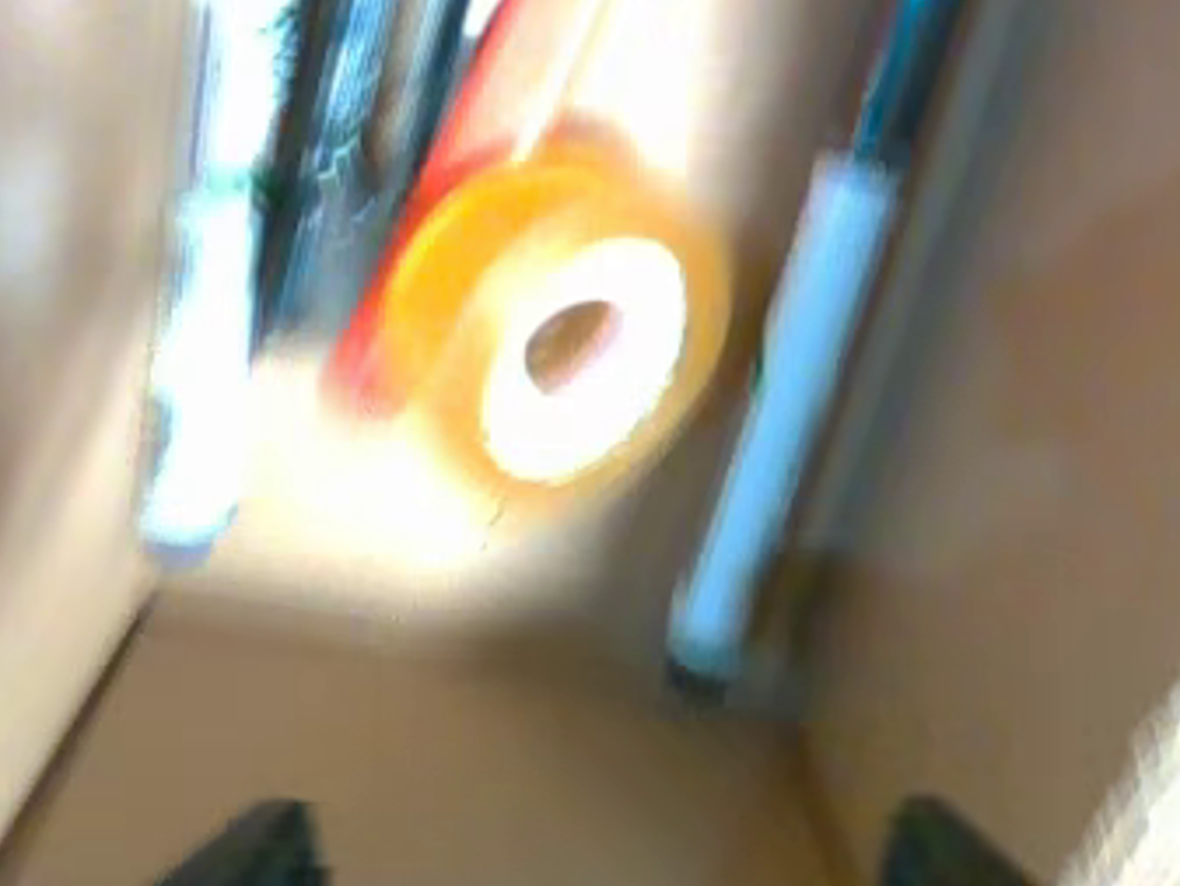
The real width of the tape roll is roughly 2.3 in.
The camera depth at the tape roll is 7.2 in.
